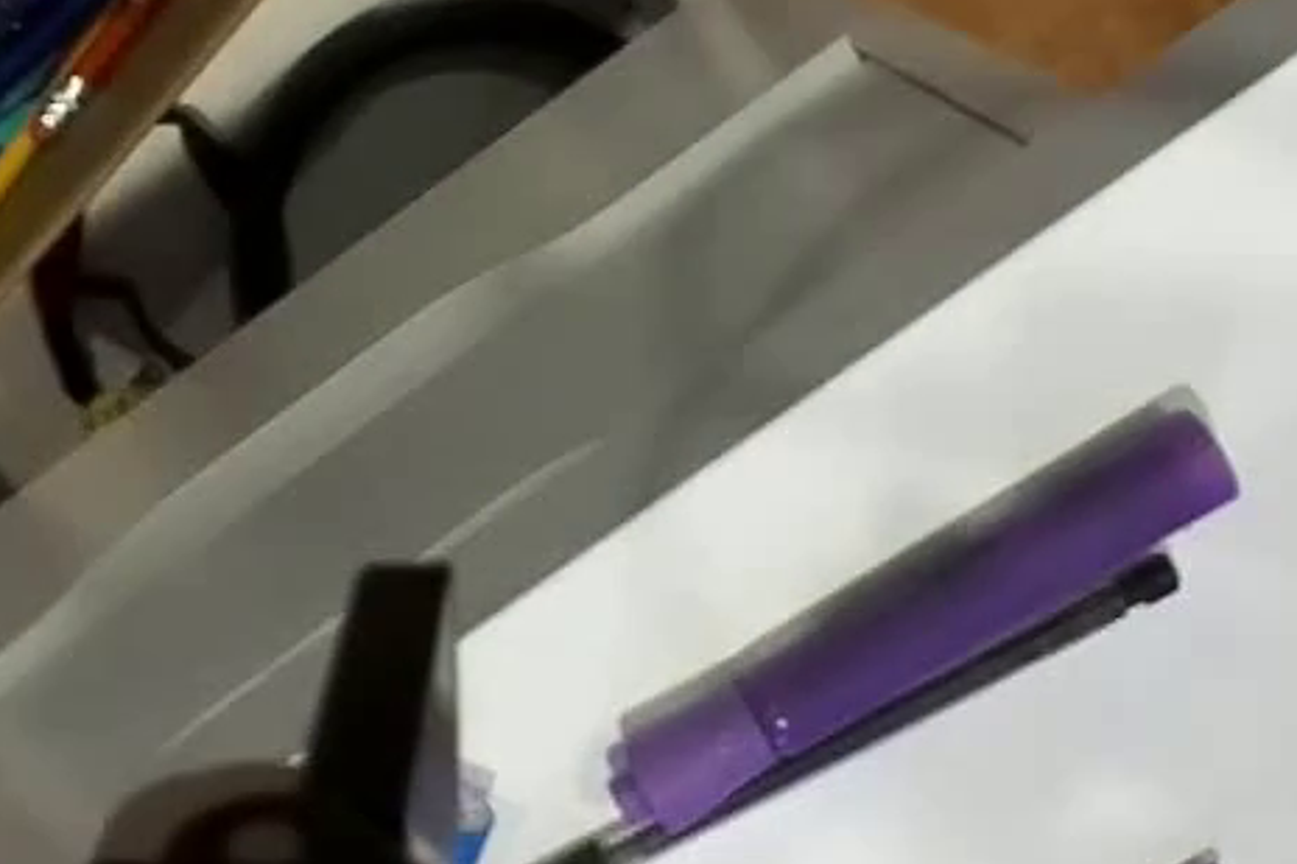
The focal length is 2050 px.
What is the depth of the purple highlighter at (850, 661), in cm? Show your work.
Real size ~ 12.1 cm
Edge pixels: (615, 804), (1213, 443)
Size in pixels = sqrt((1213 - 615)**2 + (804 - 443)**2) = 699 px
Depth = focal length * real size / size in pixels = 2050 * 12.1 / 699 = 35.5 cm
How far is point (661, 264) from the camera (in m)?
0.47
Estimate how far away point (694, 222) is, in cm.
49.1
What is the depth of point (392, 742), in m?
0.13
